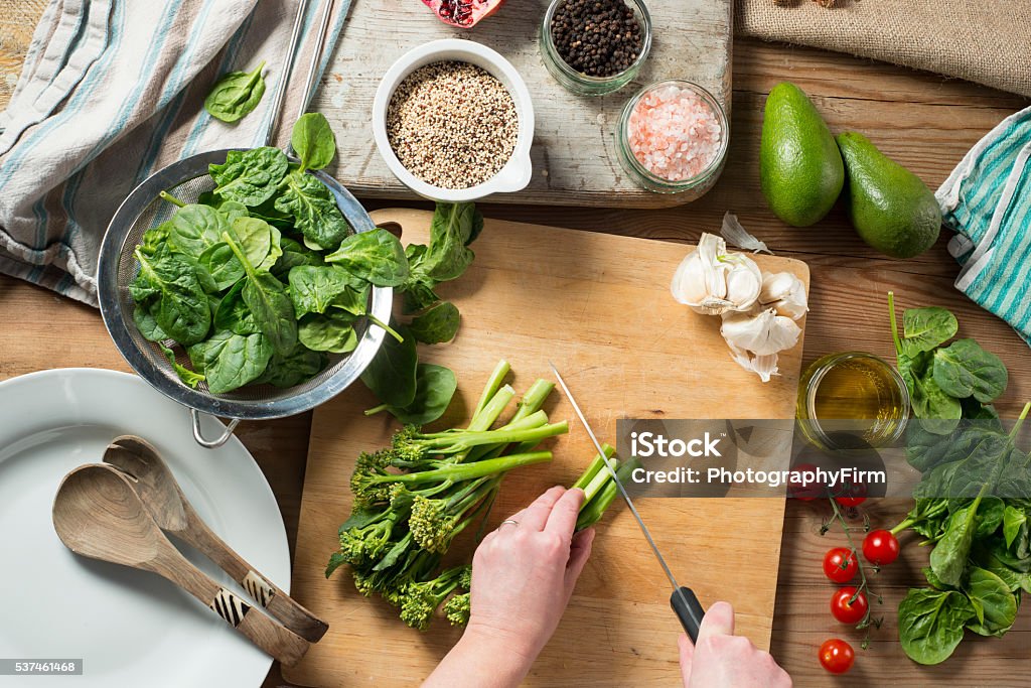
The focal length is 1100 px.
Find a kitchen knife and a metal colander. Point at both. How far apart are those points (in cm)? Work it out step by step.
Kitchen knife: at (681, 592), depth ≈ 82.3 cm
Metal colander: at (153, 357), depth ≈ 77.3 cm
Gap in the image plane ≈ 41.7 cm
Depth gap = 82.3 - 77.3 = 5.0 cm
Straight-line distance = √(gap in the image plane² + depth gap²) = √(41.7² + 5.0²) = 42.0 cm
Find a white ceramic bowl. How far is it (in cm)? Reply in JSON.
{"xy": [494, 67], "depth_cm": 82.5}
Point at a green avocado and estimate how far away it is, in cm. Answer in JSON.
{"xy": [798, 158], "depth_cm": 83.7}
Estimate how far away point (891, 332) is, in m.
0.927
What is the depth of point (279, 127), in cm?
84.8
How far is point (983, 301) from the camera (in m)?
0.925
